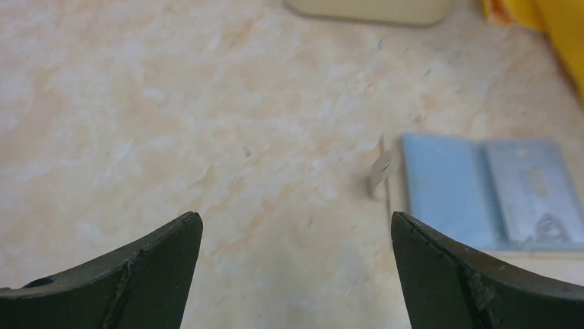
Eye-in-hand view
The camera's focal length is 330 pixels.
**Question:** what is distance of the card holder to the camera
Answer in centimeters. Use a full sentence.
**Answer:** The card holder sits 25.7 centimetres from the camera.

**Question:** Quick check: width of the card holder? Answer in centimeters. Use a full sentence.
**Answer:** The span of the card holder from edge to edge is 13.4 centimetres.

**Question:** What's the depth to the greyish card? Answer in centimeters. Use a full sentence.
**Answer:** Seen from the camera, the greyish card lies at a depth of 25.3 centimetres.

